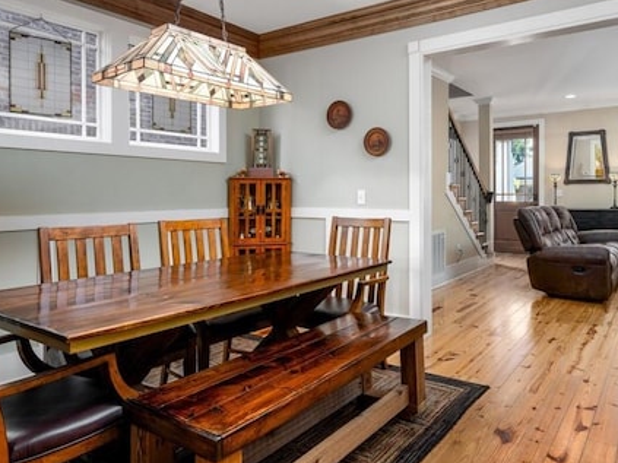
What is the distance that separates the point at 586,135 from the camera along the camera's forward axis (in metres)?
7.25

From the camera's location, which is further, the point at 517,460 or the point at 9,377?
the point at 9,377

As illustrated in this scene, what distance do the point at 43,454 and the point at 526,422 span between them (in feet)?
6.65

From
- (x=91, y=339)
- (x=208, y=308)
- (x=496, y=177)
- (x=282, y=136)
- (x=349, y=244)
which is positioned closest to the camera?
(x=91, y=339)

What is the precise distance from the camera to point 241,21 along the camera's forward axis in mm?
3975

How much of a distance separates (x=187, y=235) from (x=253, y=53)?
231 centimetres

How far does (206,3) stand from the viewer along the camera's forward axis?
3.62 metres

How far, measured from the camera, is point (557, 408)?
2.29 meters

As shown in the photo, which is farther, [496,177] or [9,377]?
[496,177]

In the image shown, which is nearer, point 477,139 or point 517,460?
point 517,460

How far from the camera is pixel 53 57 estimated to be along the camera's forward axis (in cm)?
323

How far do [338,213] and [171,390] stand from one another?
2598 mm

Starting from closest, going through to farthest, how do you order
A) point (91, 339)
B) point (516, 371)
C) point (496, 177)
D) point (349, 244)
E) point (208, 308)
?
point (91, 339) < point (208, 308) < point (516, 371) < point (349, 244) < point (496, 177)

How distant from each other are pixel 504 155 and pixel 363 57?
18.8 ft

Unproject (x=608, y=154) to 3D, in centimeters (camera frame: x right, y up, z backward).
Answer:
(508, 132, -704)

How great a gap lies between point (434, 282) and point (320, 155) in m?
2.30

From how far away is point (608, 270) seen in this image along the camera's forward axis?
14.1 ft

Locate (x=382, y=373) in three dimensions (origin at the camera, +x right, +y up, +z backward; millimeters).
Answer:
(483, -913, -2899)

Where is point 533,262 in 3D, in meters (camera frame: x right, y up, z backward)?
(2.51, -0.34, -4.75)

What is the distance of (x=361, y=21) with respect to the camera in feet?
11.9

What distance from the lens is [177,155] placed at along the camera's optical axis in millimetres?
3808

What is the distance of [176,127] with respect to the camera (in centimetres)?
397

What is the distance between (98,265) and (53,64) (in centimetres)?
163
